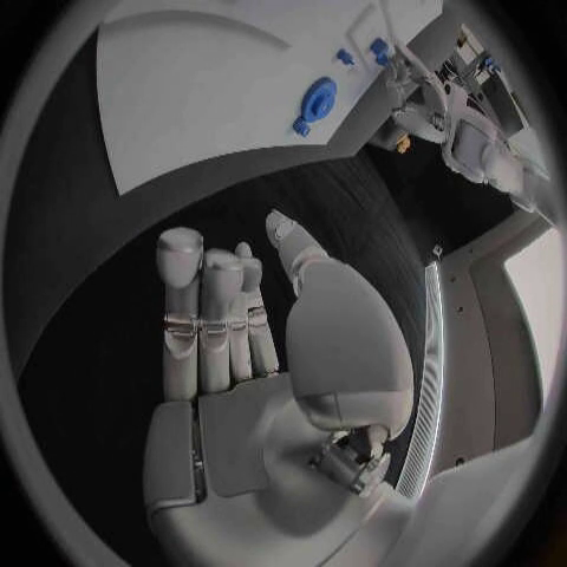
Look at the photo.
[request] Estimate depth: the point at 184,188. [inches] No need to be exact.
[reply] Maybe 6 in.
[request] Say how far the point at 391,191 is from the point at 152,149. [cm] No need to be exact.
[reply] It comes to 269 cm.
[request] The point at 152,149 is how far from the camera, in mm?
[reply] It's about 89 mm away.
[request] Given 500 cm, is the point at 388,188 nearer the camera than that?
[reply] Yep
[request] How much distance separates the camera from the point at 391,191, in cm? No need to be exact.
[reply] Looks like 186 cm.
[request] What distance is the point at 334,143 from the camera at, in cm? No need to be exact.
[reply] It's roughly 36 cm from the lens.
